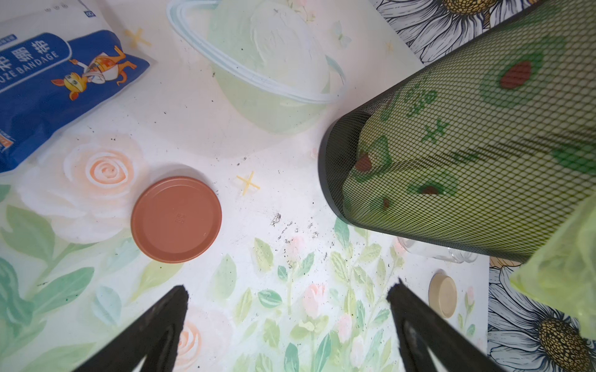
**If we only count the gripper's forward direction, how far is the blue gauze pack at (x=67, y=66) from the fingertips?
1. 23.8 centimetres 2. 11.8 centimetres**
2. 11.8 centimetres

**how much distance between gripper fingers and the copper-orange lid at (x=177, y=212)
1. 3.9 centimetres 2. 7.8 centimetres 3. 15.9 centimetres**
3. 15.9 centimetres

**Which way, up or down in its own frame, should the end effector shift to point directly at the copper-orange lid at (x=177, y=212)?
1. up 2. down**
2. down

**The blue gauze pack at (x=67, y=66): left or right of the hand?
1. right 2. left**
2. left

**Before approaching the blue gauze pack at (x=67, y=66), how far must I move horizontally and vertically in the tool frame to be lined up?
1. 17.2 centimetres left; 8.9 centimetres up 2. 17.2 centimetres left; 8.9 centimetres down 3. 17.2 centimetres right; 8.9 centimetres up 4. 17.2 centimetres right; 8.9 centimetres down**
1. 17.2 centimetres left; 8.9 centimetres up

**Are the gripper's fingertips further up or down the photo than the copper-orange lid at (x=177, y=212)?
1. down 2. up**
1. down

